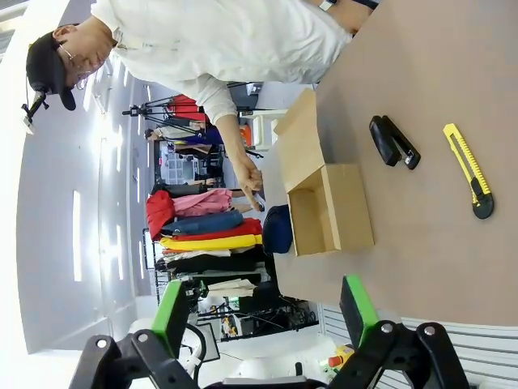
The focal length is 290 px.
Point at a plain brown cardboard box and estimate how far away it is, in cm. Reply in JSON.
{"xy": [338, 192], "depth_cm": 58.3}
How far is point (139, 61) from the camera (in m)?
0.63
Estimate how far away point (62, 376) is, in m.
1.44
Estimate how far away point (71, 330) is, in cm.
242.3
